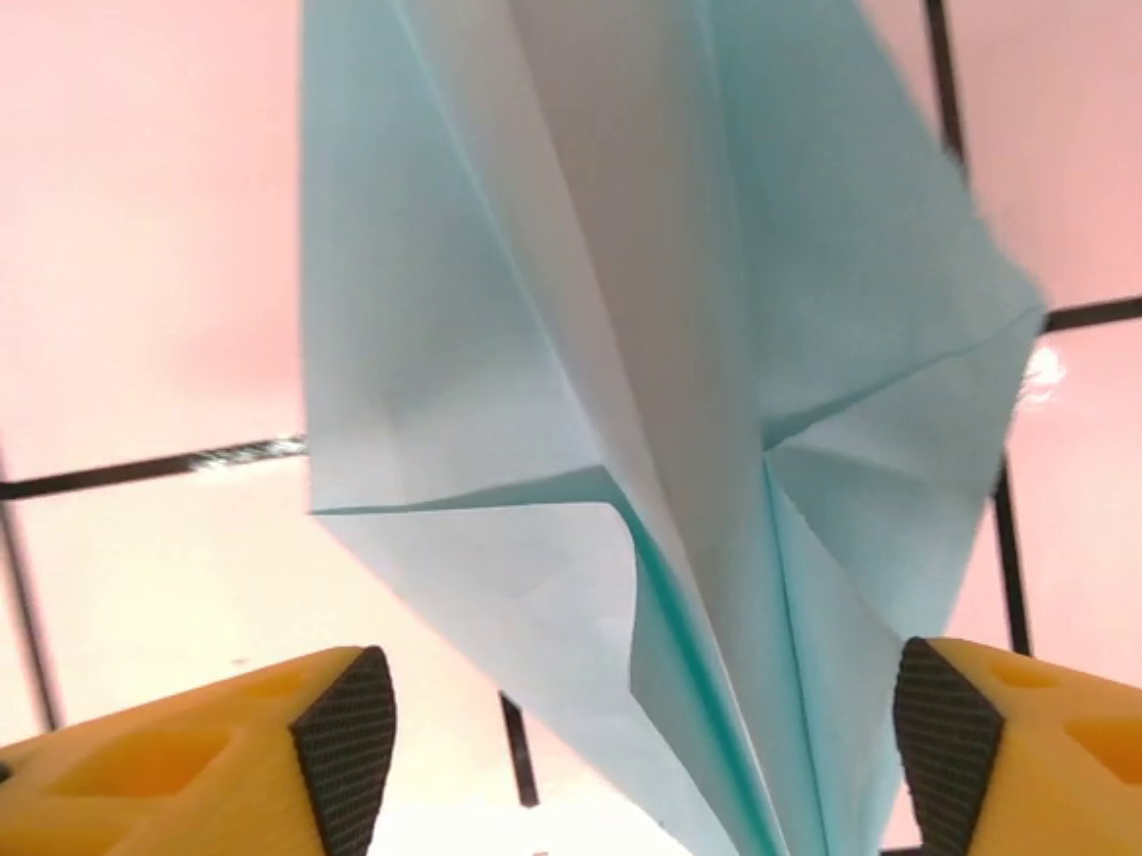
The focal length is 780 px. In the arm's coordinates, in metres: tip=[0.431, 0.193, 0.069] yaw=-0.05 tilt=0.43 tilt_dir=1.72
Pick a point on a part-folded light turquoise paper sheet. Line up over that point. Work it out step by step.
Part-folded light turquoise paper sheet: pixel (672, 326)
Going straight down, the gripper lands at: (665, 570)
Error right in the image ≈ 0.002 m
Error up in the image ≈ 0.045 m
Image right, in the arm's axes = (cos(yaw), sin(yaw)) = (cos(-0.05), sin(-0.05)) = (0.999, -0.050)
Image up, in the arm's axes = (-sin(yaw), cos(yaw)) = (0.050, 0.999)
Move = error right · image right + error up · image up = 0.002 · (0.999, -0.050) + 0.045 · (0.050, 0.999) = (0.004, 0.045) m
Goal = tip + move = (0.431, 0.193) + (0.004, 0.045) = (0.435, 0.238) m
Distance to move = √(0.004² + 0.045²) = 0.045 m
Already lined up (within 0.02 m)? 0.045 ≥ 0.02, so no
